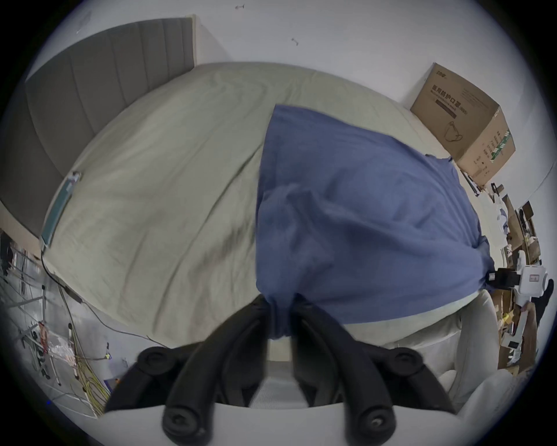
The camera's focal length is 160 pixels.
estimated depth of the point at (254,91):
336 mm
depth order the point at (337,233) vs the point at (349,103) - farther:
The point at (349,103)
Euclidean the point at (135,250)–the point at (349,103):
620 mm
